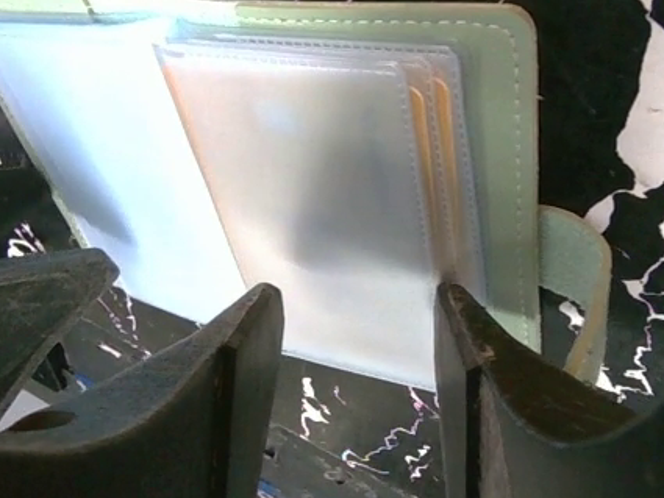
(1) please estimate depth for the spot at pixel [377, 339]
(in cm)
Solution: about 19 centimetres
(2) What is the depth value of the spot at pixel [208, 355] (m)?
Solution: about 0.10 metres
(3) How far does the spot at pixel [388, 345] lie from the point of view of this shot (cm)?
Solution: about 19 centimetres
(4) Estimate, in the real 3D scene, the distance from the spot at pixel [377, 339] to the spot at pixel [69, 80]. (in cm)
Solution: about 10 centimetres
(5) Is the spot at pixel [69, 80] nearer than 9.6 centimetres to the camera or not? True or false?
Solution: false
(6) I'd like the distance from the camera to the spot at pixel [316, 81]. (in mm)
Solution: about 136 millimetres
